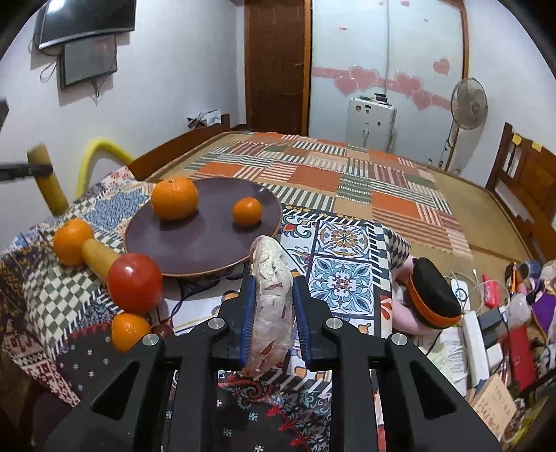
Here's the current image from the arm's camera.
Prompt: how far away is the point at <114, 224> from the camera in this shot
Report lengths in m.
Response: 0.279 meters from the camera.

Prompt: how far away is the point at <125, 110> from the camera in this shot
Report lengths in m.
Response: 1.069 meters from the camera.

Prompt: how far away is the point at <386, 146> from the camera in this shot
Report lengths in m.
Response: 1.425 meters from the camera.

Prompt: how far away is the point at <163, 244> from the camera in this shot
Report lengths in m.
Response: 0.229 meters from the camera.

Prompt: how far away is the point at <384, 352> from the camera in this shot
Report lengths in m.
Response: 0.063 meters from the camera.

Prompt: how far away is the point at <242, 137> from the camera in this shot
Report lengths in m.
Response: 1.216 meters from the camera.

